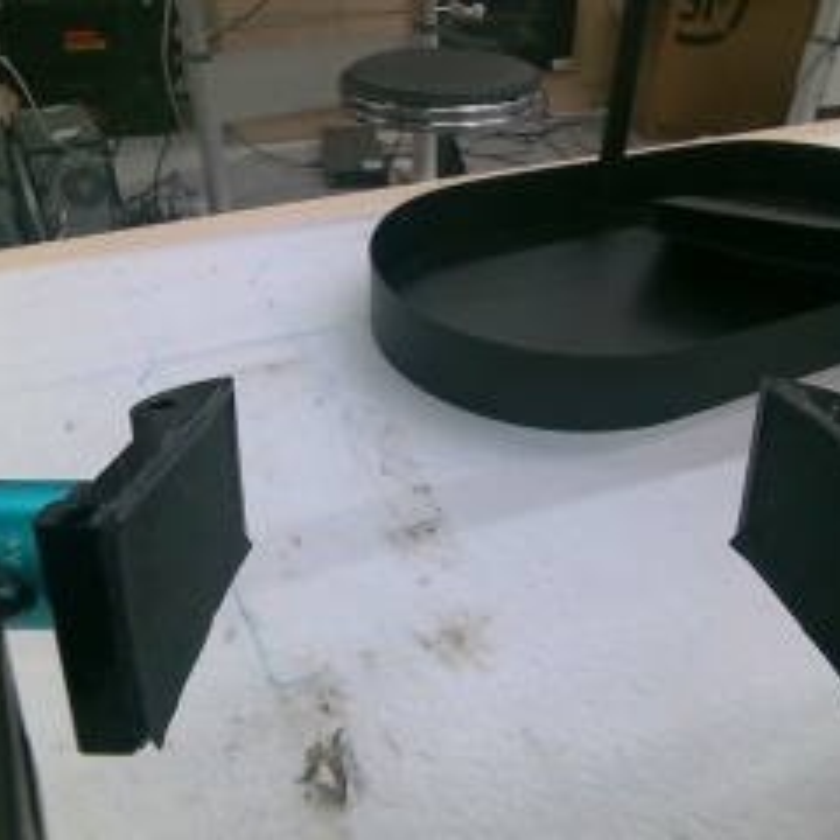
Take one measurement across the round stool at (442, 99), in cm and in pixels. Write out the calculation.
True size ~ 29.0 cm
Edges: (344, 99), (544, 99)
Size in pixels = 544 - 344 = 200 px
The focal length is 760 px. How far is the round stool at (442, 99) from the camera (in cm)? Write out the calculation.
Depth = focal length * true size / size in pixels = 760 * 29.0 / 200 = 110.2 cm
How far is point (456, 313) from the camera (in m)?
0.32
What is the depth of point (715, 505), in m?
0.23
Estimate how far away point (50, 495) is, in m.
0.08
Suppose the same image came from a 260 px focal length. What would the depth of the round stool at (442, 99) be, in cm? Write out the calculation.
Depth = focal length * true size / size in pixels = 260 * 29.0 / 200 = 37.7 cm
